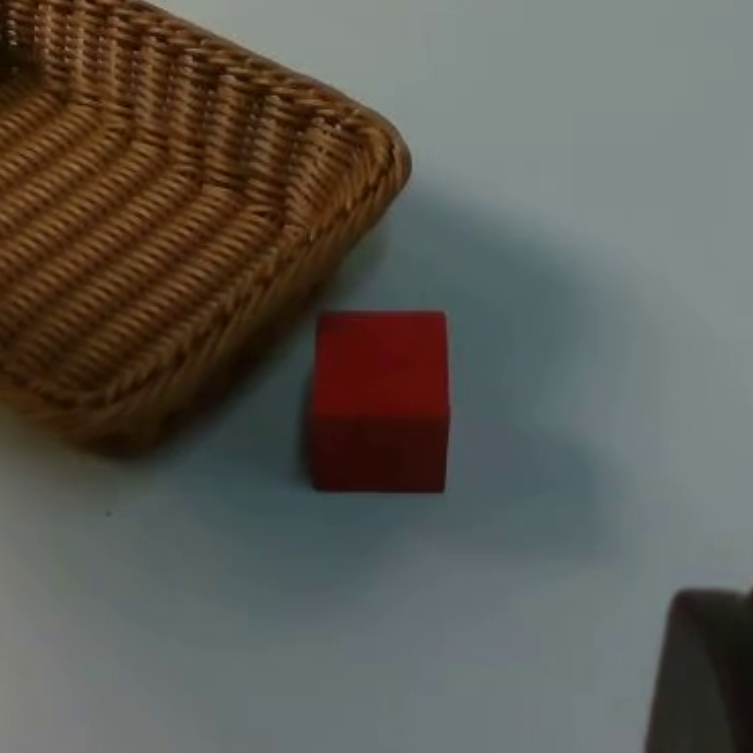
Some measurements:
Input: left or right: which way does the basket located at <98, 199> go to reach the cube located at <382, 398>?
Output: right
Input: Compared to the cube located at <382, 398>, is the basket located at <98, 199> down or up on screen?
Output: up
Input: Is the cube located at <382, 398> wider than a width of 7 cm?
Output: no
